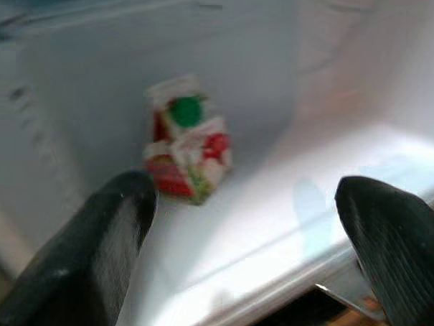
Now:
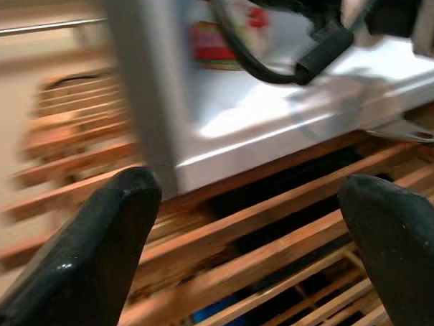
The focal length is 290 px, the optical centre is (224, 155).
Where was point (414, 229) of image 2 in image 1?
on the gripper
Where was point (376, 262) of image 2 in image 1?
on the gripper
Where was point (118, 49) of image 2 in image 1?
out of view
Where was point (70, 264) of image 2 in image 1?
on the gripper
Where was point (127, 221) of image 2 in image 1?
on the gripper
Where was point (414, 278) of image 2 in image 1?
on the gripper
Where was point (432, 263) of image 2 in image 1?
on the gripper
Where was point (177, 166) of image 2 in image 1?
out of view
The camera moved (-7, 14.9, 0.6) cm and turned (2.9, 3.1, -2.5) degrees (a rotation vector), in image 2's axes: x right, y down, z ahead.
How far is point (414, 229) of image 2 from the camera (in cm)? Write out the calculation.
Match in image 1: it moves with the camera, so can't triangulate
Depth by eye ≈ 6.5 cm
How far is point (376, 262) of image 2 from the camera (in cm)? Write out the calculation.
Match in image 1: it moves with the camera, so can't triangulate
Depth by eye ≈ 8.0 cm
